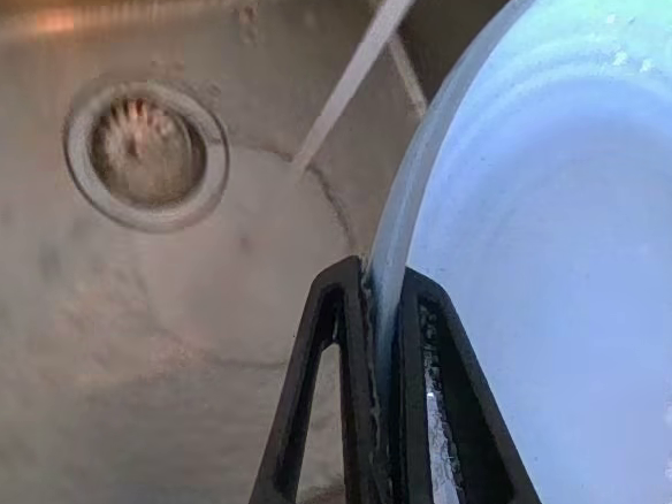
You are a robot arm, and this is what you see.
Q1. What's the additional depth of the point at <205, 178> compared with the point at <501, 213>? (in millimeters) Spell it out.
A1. three hundred forty-seven millimetres

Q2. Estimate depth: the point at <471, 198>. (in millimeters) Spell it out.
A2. one hundred sixty millimetres

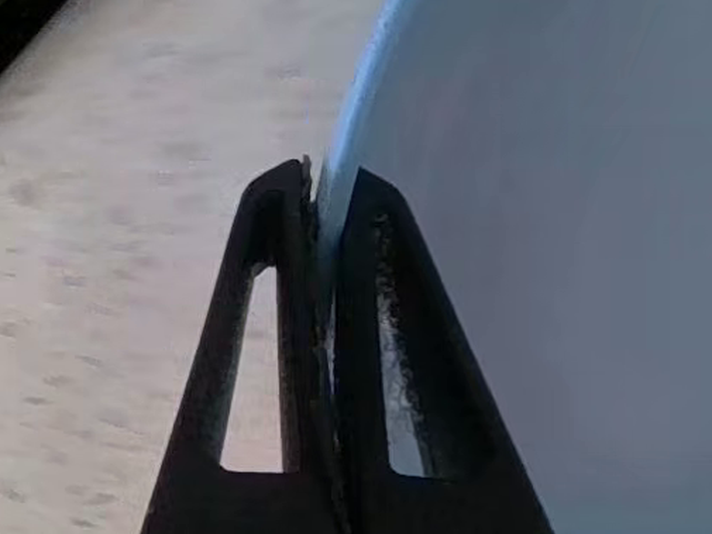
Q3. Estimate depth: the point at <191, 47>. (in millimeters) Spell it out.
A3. one hundred thirty-eight millimetres

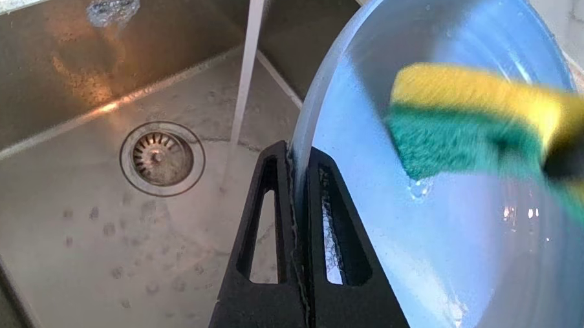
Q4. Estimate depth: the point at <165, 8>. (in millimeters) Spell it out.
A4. four hundred seventy-nine millimetres

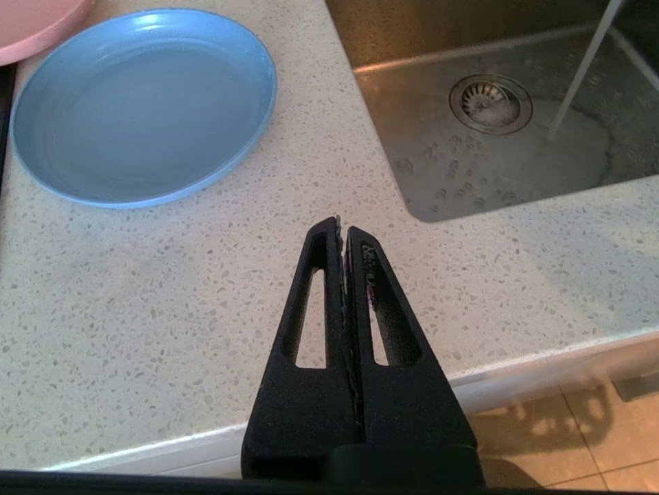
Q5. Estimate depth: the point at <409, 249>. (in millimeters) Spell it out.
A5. two hundred eighty-eight millimetres

